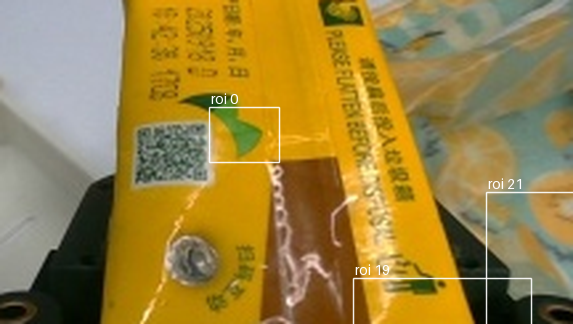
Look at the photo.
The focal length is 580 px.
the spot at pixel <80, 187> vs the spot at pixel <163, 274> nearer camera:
spot at pixel <163, 274>
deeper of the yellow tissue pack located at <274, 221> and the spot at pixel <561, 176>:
spot at pixel <561, 176>
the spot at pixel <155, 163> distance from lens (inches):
2.9
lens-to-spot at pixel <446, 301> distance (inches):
2.8
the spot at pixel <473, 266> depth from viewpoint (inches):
3.3
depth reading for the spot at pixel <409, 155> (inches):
3.2
